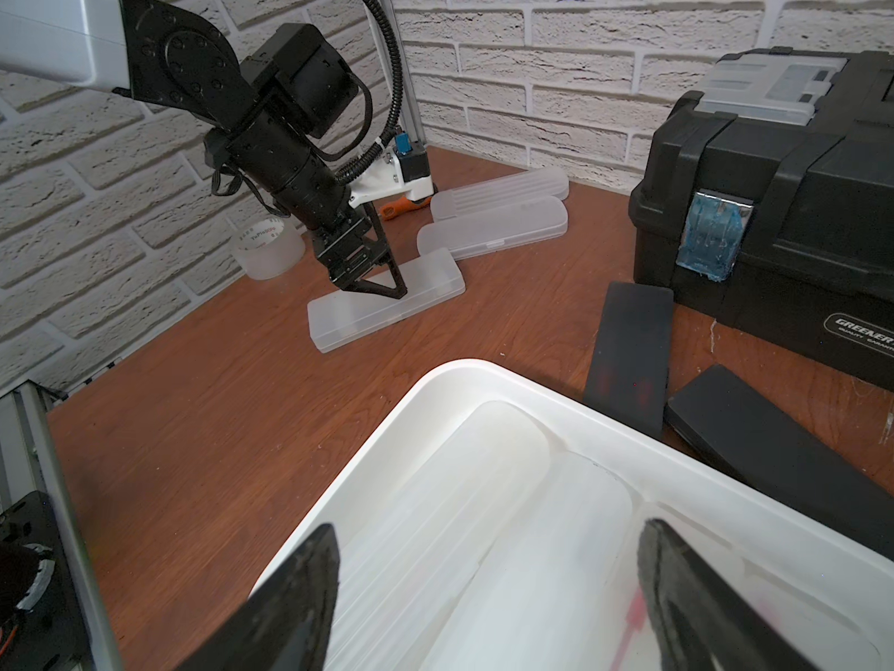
### Find: distance between gripper tips and the white bin at (457, 372). Answer in centimetres.
about 23.5cm

